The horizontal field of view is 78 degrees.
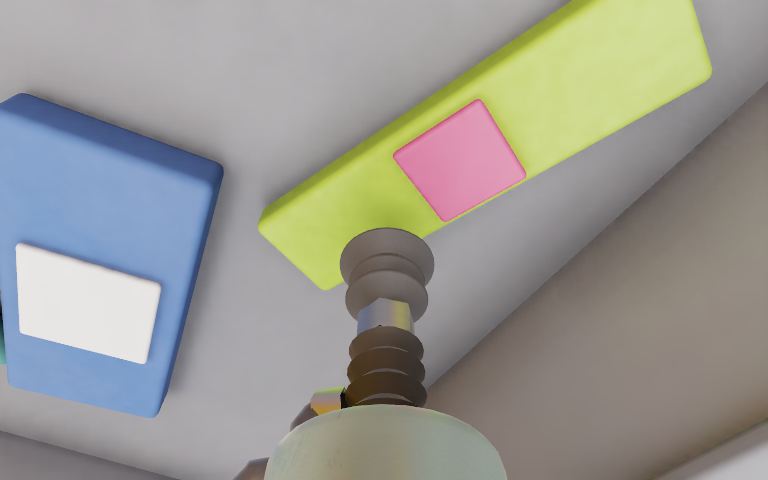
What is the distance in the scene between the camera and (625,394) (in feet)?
0.42

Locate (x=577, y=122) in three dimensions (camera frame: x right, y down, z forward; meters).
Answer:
(0.052, -0.031, 0.126)

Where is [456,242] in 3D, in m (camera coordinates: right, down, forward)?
(0.026, 0.001, 0.167)

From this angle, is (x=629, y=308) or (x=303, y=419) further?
(x=629, y=308)

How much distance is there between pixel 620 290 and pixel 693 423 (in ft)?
0.15

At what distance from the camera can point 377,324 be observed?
10.0 cm

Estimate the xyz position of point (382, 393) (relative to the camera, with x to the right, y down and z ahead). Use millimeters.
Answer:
(0, 28, 87)

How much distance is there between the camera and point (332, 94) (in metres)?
0.14

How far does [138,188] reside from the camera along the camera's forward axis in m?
0.14

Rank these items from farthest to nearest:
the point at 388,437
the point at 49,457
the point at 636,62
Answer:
the point at 49,457, the point at 636,62, the point at 388,437

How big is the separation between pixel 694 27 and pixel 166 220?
0.490 feet

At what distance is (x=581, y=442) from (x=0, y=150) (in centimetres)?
18.0

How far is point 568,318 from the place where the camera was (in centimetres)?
15.9

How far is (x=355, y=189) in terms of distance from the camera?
139 millimetres

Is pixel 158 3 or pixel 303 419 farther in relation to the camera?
pixel 158 3

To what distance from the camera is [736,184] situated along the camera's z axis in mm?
126

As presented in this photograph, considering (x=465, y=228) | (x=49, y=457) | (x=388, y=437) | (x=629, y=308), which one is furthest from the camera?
(x=49, y=457)

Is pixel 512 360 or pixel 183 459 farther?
pixel 183 459

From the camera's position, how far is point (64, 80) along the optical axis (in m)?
0.13

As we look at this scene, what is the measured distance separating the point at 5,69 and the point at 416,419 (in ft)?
0.48

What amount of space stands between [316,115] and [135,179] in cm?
5.5

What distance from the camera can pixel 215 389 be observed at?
22.0 cm

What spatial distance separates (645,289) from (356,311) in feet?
0.28
